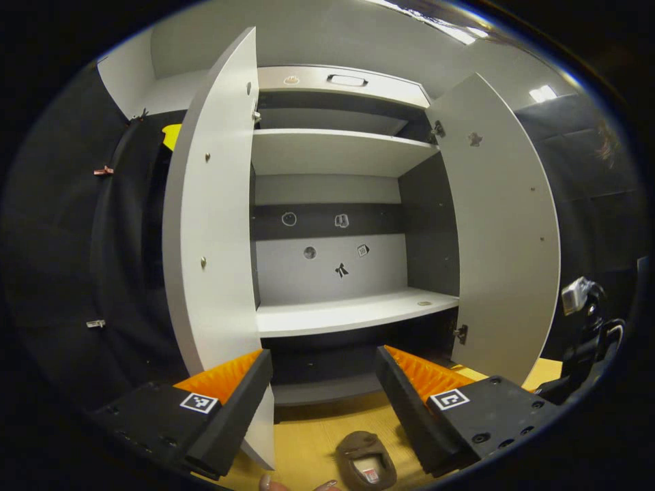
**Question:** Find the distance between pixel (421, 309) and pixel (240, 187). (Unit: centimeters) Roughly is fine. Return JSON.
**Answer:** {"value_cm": 44}

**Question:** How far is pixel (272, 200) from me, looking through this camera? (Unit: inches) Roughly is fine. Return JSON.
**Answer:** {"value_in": 25}

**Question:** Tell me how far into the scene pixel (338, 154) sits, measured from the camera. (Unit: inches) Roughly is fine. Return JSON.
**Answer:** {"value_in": 21}

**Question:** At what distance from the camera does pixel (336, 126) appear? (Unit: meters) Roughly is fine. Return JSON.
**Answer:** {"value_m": 0.64}

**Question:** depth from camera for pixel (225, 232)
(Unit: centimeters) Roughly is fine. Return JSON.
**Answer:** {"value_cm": 22}

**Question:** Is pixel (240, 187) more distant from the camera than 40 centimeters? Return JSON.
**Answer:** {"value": false}

